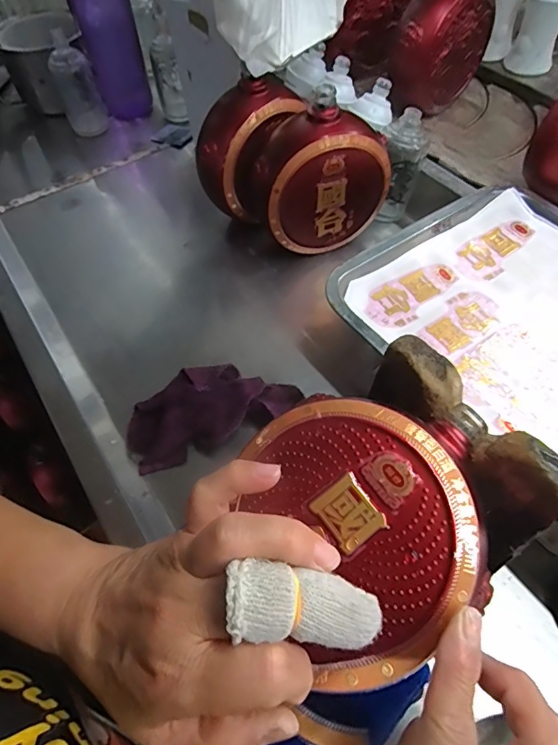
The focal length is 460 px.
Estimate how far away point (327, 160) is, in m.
0.428
